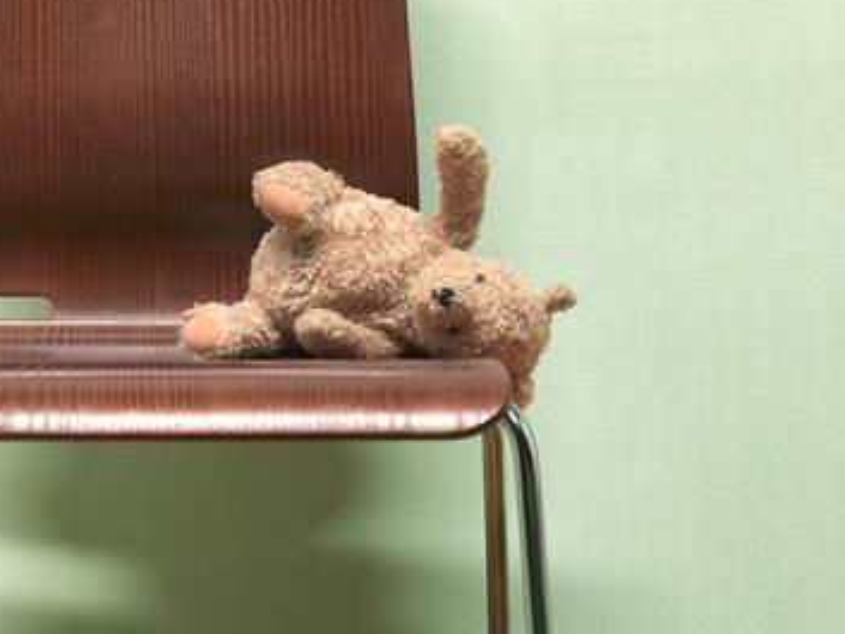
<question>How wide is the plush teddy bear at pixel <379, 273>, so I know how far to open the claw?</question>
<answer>0.5 feet</answer>
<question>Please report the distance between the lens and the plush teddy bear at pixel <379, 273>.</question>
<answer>4.7 feet</answer>
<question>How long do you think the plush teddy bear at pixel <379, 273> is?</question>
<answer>0.8 feet</answer>
